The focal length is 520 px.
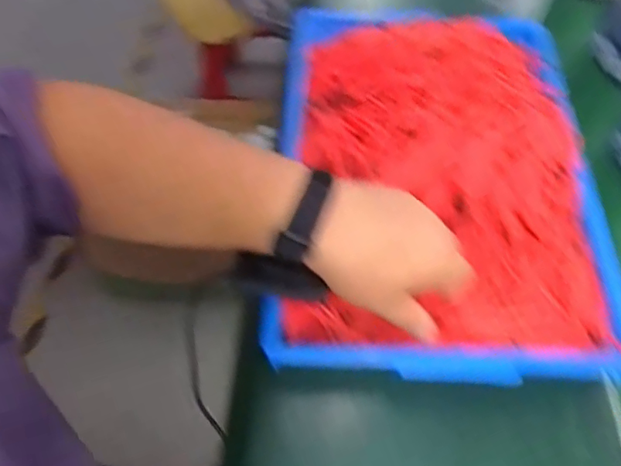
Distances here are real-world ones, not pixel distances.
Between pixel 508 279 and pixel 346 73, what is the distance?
0.855 ft

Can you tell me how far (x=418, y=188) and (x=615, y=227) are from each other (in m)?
0.303

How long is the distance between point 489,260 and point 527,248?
36 millimetres

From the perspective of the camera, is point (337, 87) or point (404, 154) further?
point (337, 87)

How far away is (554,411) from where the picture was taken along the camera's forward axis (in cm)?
42.0

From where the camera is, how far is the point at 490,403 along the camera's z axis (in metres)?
0.438

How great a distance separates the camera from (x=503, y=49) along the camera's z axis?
55.5cm

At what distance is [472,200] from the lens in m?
0.449

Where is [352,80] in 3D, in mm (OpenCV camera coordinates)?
(42, -152, 512)

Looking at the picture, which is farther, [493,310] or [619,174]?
[619,174]

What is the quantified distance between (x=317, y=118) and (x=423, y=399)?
10.99 inches

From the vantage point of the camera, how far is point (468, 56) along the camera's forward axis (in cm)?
52.8

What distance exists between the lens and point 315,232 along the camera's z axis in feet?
1.044

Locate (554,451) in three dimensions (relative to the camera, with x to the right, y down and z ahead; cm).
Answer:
(19.7, 17.7, 41.1)

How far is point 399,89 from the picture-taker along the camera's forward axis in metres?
0.497

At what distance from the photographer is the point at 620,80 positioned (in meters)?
0.603

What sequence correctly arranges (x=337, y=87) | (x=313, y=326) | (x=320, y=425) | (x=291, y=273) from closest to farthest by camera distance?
(x=291, y=273), (x=313, y=326), (x=320, y=425), (x=337, y=87)

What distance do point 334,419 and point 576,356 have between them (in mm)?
205

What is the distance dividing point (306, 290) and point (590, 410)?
0.254m

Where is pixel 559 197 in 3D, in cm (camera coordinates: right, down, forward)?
(22.5, -3.2, 45.3)

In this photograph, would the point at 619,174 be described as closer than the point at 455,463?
No

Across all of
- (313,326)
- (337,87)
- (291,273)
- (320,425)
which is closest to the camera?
(291,273)

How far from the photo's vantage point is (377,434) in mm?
450
